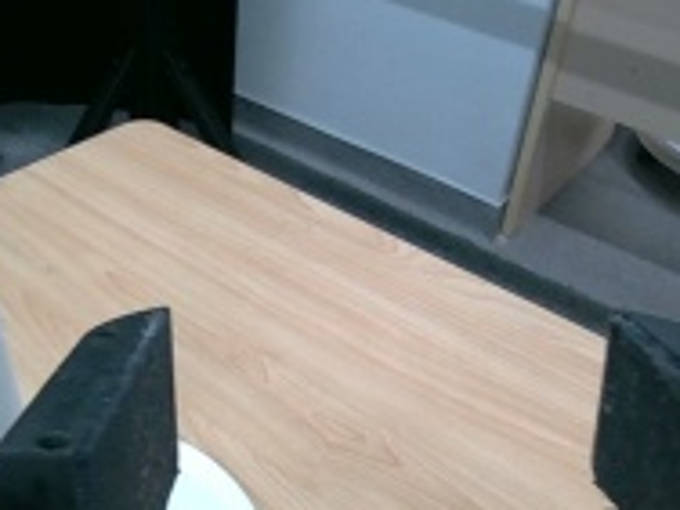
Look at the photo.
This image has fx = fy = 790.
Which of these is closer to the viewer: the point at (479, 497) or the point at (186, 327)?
the point at (479, 497)
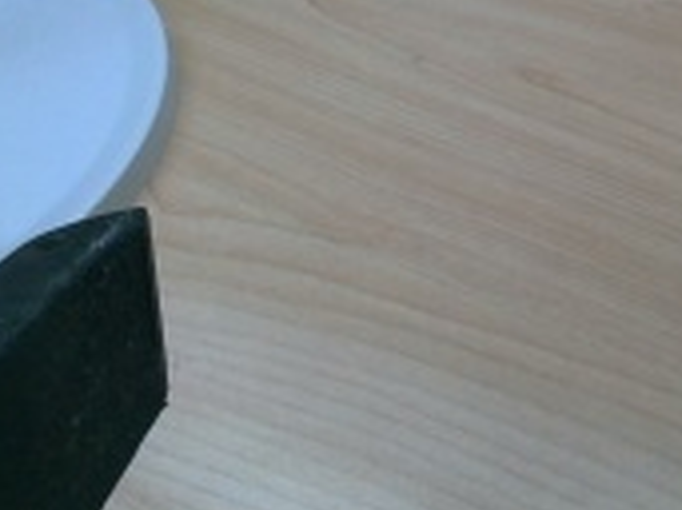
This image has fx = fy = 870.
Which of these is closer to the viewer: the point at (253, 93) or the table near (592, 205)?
the table near (592, 205)
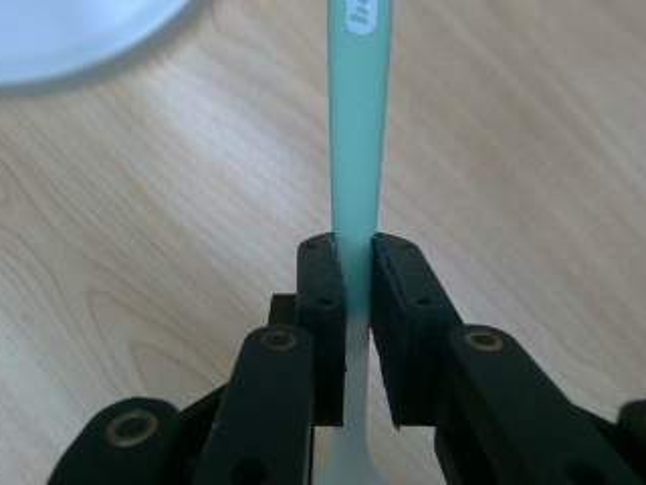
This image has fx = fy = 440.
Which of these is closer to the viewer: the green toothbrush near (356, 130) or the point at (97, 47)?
the green toothbrush near (356, 130)
